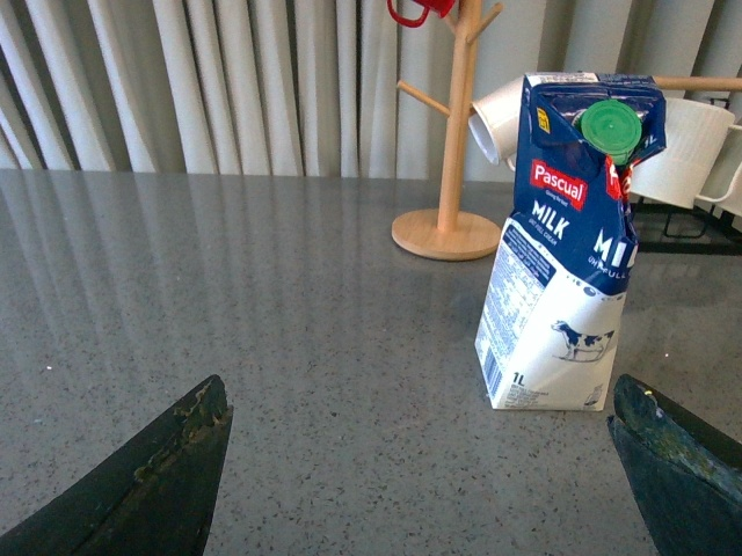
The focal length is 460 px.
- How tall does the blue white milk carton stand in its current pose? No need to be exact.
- about 20 cm
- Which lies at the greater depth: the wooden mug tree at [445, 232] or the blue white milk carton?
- the wooden mug tree
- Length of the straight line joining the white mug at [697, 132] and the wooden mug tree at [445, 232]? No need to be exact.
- about 26 cm
